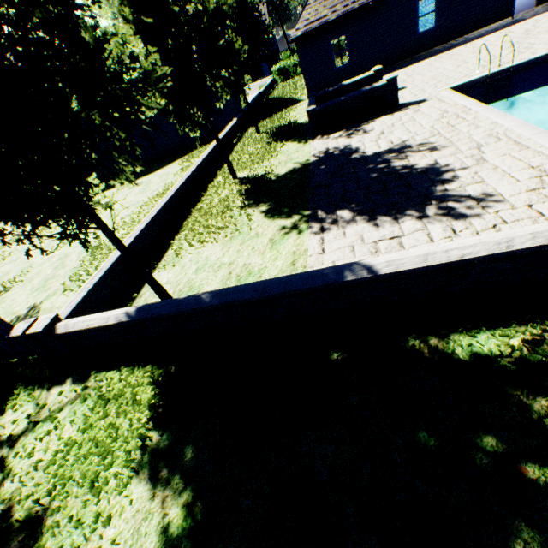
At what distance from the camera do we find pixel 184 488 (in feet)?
10.4

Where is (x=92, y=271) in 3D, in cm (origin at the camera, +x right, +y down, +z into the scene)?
(-619, -7, 933)

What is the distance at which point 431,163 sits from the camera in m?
6.66

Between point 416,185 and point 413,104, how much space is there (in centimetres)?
651

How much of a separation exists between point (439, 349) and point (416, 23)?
21.4 metres

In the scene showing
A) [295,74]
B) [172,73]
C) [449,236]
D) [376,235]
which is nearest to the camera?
[449,236]

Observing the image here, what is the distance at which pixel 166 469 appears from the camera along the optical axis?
11.2ft

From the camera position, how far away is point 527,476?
2.30 meters

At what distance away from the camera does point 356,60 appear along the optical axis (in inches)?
697

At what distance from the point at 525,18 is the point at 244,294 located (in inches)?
858

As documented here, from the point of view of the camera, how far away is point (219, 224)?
848 centimetres

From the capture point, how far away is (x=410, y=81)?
13.0 m

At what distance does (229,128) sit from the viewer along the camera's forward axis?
55.8 feet

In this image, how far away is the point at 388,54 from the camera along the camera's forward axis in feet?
56.9

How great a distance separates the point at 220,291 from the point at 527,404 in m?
3.84

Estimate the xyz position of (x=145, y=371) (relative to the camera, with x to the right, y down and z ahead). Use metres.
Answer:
(-2.25, 1.69, 4.78)

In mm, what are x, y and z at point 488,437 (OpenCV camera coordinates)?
(2014, 1539, 2572)

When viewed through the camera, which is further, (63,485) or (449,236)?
(449,236)

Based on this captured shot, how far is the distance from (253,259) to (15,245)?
64.0 feet

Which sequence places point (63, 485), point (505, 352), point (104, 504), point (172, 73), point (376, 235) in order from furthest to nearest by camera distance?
point (172, 73)
point (376, 235)
point (63, 485)
point (104, 504)
point (505, 352)

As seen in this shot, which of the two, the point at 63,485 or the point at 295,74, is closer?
the point at 63,485

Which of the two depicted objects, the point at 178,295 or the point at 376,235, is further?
the point at 178,295

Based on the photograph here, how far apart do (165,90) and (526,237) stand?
19.2 ft
